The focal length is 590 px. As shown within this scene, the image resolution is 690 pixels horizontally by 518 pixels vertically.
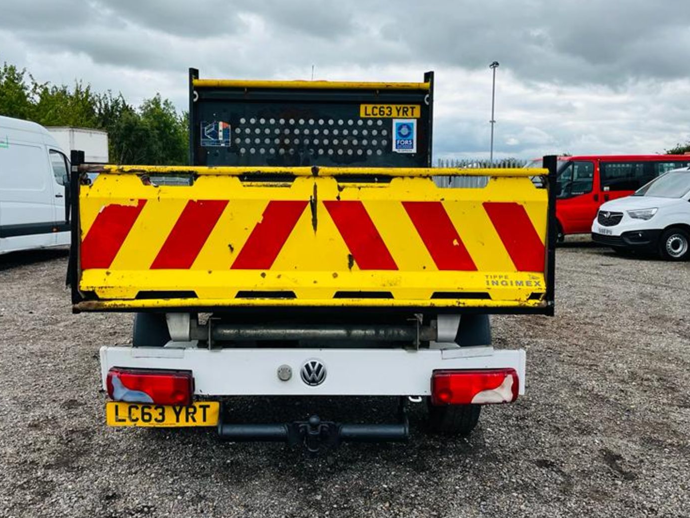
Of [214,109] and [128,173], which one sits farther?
[214,109]

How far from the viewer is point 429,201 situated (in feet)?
8.64

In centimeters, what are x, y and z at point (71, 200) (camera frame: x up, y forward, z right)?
(26, 257, -121)

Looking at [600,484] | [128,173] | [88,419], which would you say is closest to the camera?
[128,173]

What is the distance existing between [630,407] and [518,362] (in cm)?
187

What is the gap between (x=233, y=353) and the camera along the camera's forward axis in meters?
2.77

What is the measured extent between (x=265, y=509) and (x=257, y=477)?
31cm

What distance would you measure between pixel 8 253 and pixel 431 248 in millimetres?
10558

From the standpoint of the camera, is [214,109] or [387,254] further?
[214,109]

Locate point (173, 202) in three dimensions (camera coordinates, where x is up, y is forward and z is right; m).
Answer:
(0.25, 2.56, -0.76)

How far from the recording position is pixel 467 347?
301 centimetres

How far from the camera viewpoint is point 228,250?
2611mm

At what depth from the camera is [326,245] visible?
263 cm

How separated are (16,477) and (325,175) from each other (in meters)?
2.30

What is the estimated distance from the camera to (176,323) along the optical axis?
2.84 meters

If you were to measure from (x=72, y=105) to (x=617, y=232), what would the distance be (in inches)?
1487

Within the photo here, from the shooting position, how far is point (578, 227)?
1357 centimetres

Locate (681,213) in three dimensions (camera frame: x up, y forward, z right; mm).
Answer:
(886, 11516, 6369)

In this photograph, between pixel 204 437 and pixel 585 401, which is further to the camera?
pixel 585 401

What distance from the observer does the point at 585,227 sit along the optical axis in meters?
13.6

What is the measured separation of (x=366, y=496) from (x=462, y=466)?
63cm

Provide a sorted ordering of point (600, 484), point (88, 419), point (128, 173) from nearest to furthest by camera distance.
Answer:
point (128, 173) < point (600, 484) < point (88, 419)

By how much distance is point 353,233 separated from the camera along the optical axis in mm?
2639
